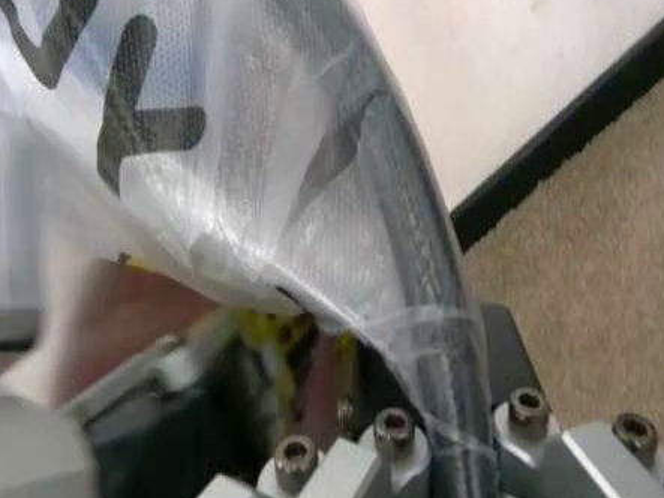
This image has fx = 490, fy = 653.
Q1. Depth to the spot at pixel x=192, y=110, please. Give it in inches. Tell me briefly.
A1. I'd estimate 3.6 in.

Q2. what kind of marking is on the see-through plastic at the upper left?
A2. it has big, thick dark strokes printed on it, like parts of large letters.

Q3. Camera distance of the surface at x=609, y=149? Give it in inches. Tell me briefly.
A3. 20.6 in or so.

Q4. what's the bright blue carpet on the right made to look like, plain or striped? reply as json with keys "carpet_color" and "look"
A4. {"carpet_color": "tan/beige, not bright blue", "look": "plain"}

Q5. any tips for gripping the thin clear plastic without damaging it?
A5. pinch a gathered fold gently and keep it away from the metal screws so it doesn't snag or tear.

